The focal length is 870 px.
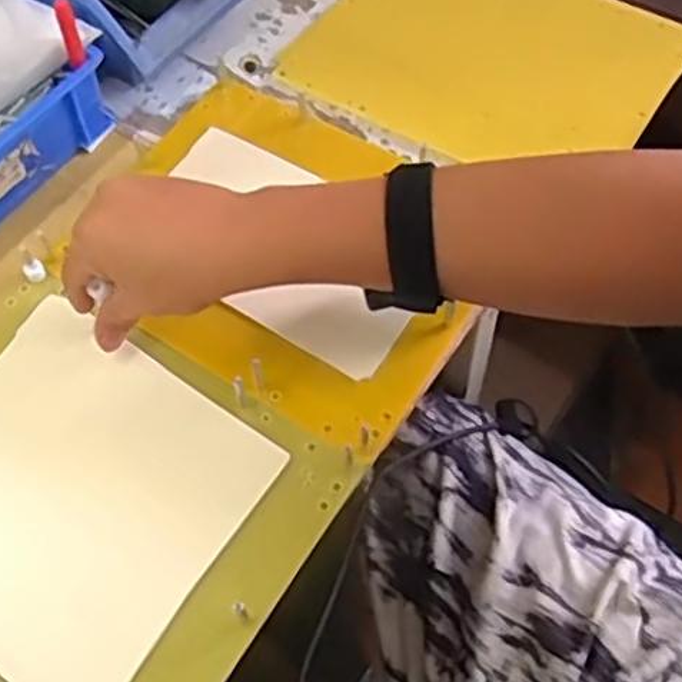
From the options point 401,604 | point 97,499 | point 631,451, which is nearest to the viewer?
point 97,499

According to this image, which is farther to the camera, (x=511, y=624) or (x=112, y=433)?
(x=511, y=624)

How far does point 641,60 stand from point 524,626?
390 mm

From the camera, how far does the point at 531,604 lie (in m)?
0.556

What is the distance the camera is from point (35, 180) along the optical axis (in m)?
0.562

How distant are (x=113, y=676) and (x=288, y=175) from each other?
0.312 meters

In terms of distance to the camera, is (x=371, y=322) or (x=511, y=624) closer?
(x=371, y=322)

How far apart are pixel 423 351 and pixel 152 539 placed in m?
0.181

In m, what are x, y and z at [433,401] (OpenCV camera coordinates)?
(0.069, 0.044, 0.667)

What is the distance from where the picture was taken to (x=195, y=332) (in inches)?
19.88

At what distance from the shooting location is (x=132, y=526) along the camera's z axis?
0.463 meters

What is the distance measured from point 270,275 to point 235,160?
0.172m

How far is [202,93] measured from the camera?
1.992 ft

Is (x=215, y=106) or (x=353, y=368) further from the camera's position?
(x=215, y=106)

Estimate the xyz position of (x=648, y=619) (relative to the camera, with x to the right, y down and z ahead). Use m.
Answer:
(0.177, 0.159, 0.535)

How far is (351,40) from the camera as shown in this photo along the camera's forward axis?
2.058 ft

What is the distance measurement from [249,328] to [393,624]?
0.810 ft

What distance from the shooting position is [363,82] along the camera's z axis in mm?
611

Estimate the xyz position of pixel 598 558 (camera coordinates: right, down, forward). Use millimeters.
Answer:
(158, 133, 567)

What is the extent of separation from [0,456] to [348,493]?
0.633ft

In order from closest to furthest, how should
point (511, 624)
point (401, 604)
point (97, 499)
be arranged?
point (97, 499) < point (511, 624) < point (401, 604)

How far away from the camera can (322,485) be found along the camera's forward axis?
1.527ft

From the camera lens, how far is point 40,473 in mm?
475
